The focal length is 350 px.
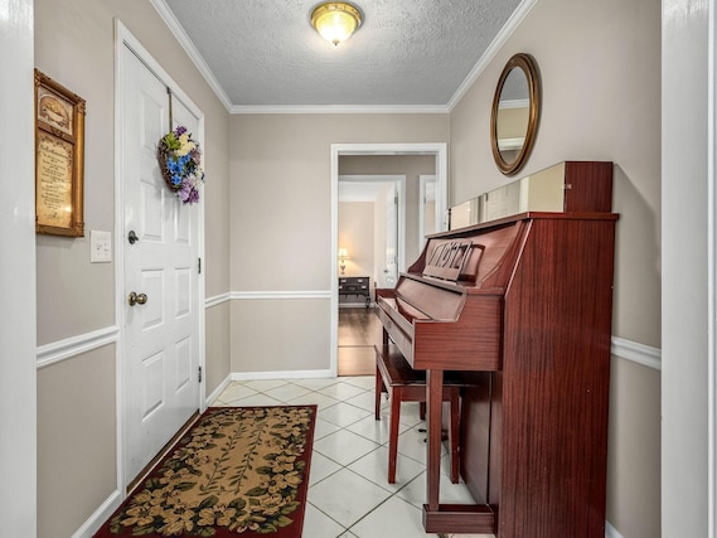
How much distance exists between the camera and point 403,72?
2.60 meters

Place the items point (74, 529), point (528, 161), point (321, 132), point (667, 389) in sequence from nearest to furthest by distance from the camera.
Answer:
point (667, 389)
point (74, 529)
point (528, 161)
point (321, 132)

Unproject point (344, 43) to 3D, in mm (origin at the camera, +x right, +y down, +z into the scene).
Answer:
(-94, -1435, 2230)

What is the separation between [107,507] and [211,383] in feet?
4.06

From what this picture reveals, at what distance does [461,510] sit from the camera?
1.37m

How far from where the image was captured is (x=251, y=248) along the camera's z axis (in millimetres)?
3142

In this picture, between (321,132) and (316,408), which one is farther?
(321,132)

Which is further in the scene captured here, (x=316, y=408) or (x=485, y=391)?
(x=316, y=408)

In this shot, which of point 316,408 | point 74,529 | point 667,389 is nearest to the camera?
point 667,389

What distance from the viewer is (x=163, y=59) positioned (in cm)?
190

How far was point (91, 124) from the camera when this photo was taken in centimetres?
132

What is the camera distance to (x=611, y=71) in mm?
1326

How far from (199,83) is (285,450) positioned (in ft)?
8.09

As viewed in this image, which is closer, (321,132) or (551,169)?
(551,169)

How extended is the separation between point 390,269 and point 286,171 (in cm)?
223

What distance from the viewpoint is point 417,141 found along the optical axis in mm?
3188

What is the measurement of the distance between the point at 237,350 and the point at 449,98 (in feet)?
9.48

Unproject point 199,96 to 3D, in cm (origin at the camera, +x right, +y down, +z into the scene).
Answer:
(-112, -121, 241)

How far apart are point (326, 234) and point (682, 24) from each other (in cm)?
258

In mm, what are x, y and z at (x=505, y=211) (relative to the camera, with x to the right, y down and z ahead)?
(753, -299, 1840)

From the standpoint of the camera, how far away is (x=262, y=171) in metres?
3.12

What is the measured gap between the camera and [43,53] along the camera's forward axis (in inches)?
42.8

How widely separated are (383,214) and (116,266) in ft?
18.2
